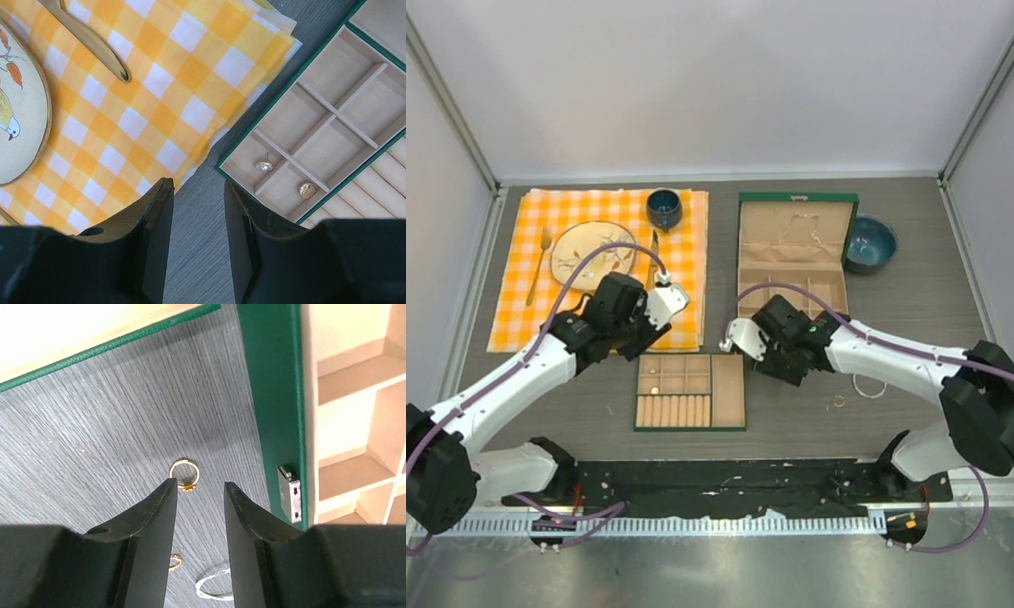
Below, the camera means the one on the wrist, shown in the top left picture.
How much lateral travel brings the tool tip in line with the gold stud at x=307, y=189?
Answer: 3.7 inches right to line up with the gold stud at x=307, y=189.
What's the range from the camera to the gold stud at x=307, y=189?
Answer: I'd say 8.6 inches.
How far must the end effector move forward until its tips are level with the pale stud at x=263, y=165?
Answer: 2.0 inches in the pointing direction.
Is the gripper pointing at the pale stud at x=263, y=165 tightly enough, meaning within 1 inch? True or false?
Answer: false
